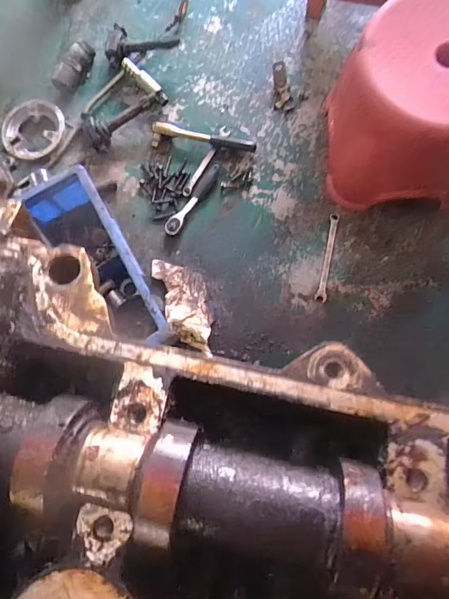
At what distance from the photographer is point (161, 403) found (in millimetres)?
127

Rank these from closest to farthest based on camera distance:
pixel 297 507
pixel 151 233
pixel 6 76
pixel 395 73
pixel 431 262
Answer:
pixel 297 507 → pixel 395 73 → pixel 431 262 → pixel 151 233 → pixel 6 76

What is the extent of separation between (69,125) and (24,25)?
272mm

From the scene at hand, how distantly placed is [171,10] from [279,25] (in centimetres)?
21.2

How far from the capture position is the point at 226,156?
2.266 ft

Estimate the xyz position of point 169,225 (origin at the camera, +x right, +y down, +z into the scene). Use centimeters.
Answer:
(-9.9, -13.2, 69.2)

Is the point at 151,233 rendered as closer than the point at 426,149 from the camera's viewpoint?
No

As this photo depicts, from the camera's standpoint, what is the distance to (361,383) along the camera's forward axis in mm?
126

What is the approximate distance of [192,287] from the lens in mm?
659

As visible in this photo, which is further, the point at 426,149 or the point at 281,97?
the point at 281,97

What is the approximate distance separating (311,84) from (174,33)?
285mm

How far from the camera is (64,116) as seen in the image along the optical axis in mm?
714

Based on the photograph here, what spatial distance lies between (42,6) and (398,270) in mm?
862

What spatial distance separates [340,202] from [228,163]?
210 millimetres

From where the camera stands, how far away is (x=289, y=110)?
0.691 m

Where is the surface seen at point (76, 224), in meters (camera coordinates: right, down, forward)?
(-0.258, -0.131, 0.672)

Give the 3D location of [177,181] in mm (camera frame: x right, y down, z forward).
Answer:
(-85, -212, 693)

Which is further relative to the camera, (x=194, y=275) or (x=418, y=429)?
(x=194, y=275)

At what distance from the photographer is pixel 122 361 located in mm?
133

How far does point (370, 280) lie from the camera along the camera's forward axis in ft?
2.080

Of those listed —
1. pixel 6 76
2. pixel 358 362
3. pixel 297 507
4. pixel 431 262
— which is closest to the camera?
pixel 297 507

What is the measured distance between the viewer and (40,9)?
779 mm

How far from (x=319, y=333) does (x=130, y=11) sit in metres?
0.709
